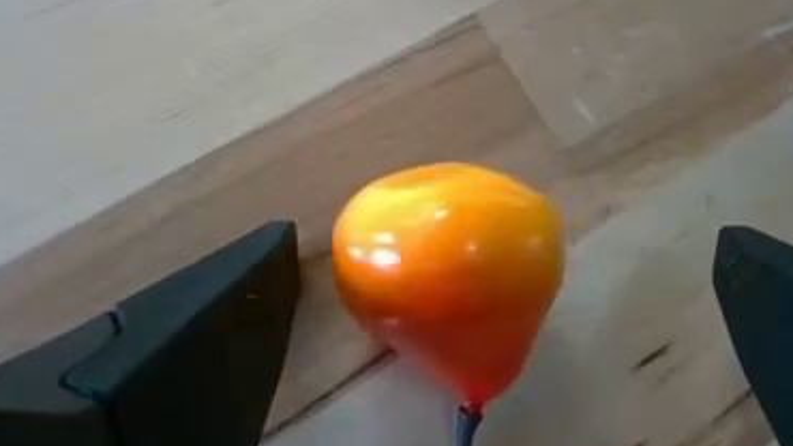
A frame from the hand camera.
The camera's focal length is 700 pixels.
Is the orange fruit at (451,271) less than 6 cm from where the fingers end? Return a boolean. true
